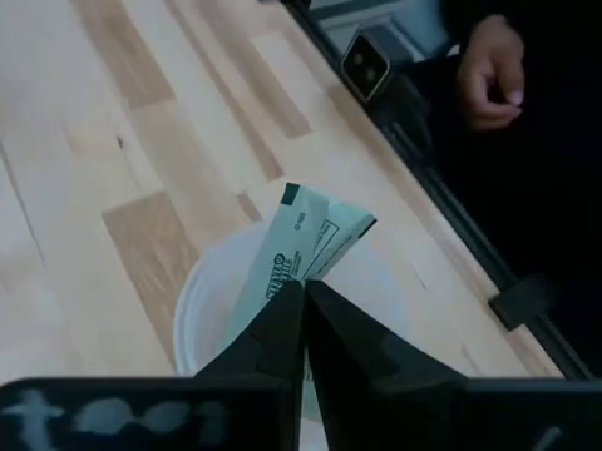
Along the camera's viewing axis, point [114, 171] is 0.279 m out.
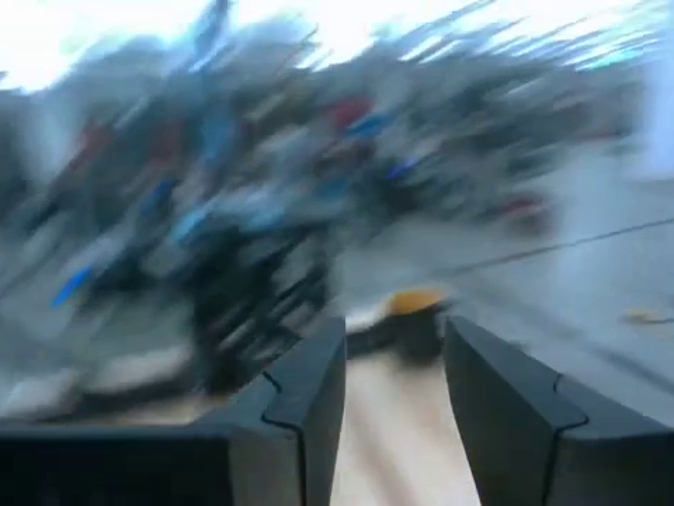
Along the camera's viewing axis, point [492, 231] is 4.148 m out.
